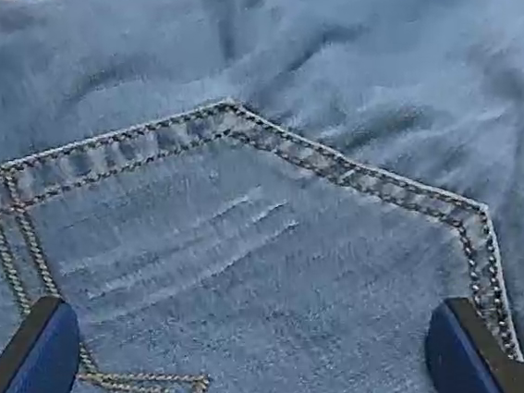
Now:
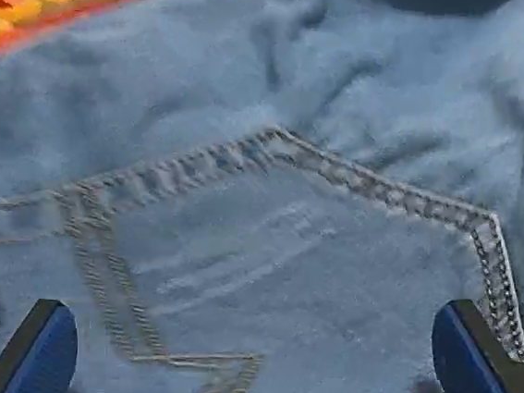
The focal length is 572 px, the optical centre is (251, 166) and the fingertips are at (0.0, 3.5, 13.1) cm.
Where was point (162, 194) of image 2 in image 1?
[94, 178]
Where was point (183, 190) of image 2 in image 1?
[118, 173]
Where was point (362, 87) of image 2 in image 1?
[331, 55]
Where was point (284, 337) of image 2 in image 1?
[236, 354]
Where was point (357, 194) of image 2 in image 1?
[323, 179]
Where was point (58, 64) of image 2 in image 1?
out of view
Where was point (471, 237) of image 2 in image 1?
[457, 232]
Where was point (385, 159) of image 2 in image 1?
[357, 138]
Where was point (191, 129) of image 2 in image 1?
[132, 104]
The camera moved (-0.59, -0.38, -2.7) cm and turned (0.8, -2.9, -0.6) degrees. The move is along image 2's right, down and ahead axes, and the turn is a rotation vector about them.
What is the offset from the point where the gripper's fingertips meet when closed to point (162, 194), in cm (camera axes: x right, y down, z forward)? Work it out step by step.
Same point in image 1: (94, 178)
Lens distortion: too large to triangulate
Depth ≈ 16.8 cm
Right of the camera = (x - centre x) · depth / focal length = (162 - 251) · 16.8 / 572 = -2.6 cm
Down from the camera = (y - centre y) · depth / focal length = (194 - 166) · 16.8 / 572 = 0.8 cm
From the fingertips = (right, down, depth) - fingertips = (-2.6, 0.8, 16.8) - (0.0, 3.5, 13.1) = (-2.6, -2.7, 3.7) cm
If I closed now, would that point be between the fingertips? no
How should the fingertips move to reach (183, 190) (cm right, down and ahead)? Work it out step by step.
Same point in image 1: (118, 173)
Lens distortion: small
Without the rotation = (118, 173) rotated by (-0.8, 2.9, 0.6) degrees = (148, 180)
Disparity in x = 148 - 183 = -35 px
Pixels from centre = 148 - 251 = -103 px
Depth = (focal length · move right - pixels from centre · move ahead) / disparity = (572 · (-0.59) - (-103) · (-2.7)) / (-35) = (-337.48 - 278.1) / (-35) = -615.58 / (-35) = 17.6 cm
Right of the camera = (x - centre x) · depth / focal length = (183 - 251) · 17.6 / 572 = -2.1 cm
Down from the camera = (y - centre y) · depth / focal length = (190 - 166) · 17.6 / 572 = 0.7 cm
From the fingertips = (right, down, depth) - fingertips = (-2.1, 0.7, 17.6) - (0.0, 3.5, 13.1) = (-2.1, -2.8, 4.5) cm
If I closed now, would that point be between the fingertips? no
